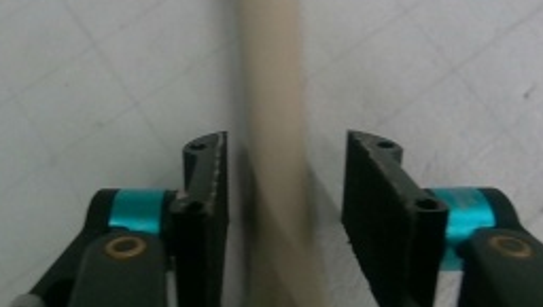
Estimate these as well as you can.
Comparing the spot at pixel [346, 98] with the spot at pixel [461, 191], the nearer to the camera is the spot at pixel [461, 191].
Seen from the camera, of the spot at pixel [348, 189] and the spot at pixel [516, 45] the further one is the spot at pixel [516, 45].
In this image, the depth of the beige handle seen at [272, 60] is roughly 11.6 centimetres.
Between the spot at pixel [346, 98] and the beige handle seen at [272, 60], the distance is 2.1 centimetres.
The spot at pixel [321, 134] lies at roughly 11.5 centimetres from the camera.
The camera depth at the spot at pixel [404, 115] is 11.7 centimetres.
